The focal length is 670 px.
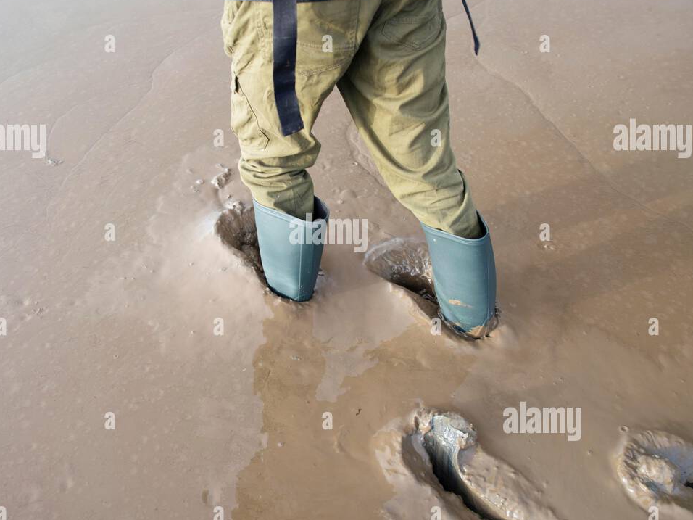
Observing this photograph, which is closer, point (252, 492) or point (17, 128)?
point (252, 492)

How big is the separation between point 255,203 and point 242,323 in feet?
1.35

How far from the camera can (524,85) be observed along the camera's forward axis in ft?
10.7

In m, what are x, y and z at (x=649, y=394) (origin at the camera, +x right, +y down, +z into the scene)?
(0.89, 0.39, 1.99)

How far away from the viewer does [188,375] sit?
203 centimetres

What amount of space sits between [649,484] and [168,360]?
4.58ft

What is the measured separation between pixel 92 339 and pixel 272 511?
2.76 ft

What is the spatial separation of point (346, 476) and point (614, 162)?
1.82m

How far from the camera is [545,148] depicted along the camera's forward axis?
2890 millimetres

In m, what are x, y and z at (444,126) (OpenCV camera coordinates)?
(0.26, -0.35, 1.78)

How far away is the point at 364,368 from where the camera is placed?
2.04m

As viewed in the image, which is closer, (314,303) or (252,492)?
(252,492)

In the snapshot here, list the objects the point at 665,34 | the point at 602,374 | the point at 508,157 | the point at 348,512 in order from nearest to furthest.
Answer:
1. the point at 348,512
2. the point at 602,374
3. the point at 508,157
4. the point at 665,34

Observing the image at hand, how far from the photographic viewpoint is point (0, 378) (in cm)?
203

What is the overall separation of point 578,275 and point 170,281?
4.61 ft

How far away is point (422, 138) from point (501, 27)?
224 centimetres

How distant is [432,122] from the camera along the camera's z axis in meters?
1.74

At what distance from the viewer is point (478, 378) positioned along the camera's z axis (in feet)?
6.60

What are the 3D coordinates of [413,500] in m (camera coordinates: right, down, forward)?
(0.17, 0.62, 1.72)

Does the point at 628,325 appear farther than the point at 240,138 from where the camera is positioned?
Yes

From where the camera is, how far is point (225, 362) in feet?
6.75

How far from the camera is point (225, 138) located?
2892mm

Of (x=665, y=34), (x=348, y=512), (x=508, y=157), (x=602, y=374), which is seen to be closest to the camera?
(x=348, y=512)
